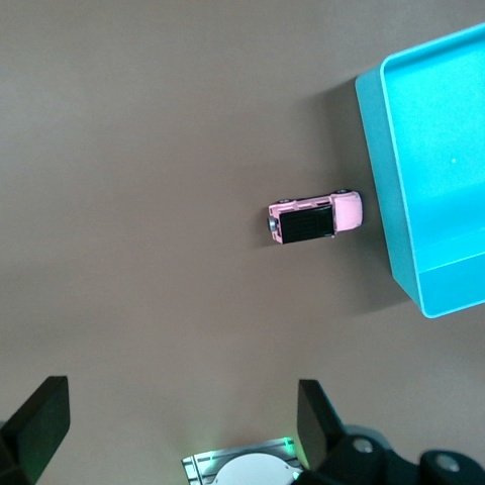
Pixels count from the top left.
length estimate for the pink jeep toy ... 12.7 centimeters
the pink jeep toy breadth ... 5.3 centimeters
the pink jeep toy depth from viewpoint ... 52.0 centimeters
the turquoise bin depth value ... 52.0 centimeters
